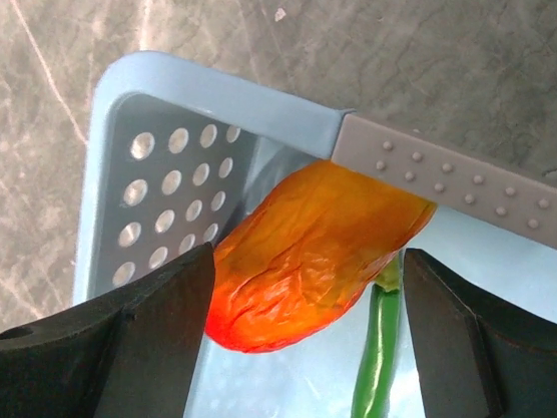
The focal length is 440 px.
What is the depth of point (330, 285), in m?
0.142
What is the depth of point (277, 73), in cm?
18.1
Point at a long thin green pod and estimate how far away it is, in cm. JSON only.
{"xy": [373, 385], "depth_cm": 19.2}
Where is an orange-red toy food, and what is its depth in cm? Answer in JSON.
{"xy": [302, 257], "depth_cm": 14.1}
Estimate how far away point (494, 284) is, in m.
0.170
